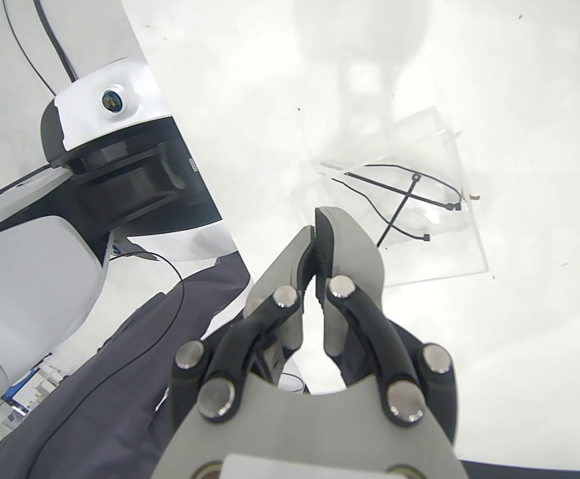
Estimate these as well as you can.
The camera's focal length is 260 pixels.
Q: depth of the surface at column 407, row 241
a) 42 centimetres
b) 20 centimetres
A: b
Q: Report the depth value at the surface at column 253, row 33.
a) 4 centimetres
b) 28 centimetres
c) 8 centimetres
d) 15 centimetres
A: d
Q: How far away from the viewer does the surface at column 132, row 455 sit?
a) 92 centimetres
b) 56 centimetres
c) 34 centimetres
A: b
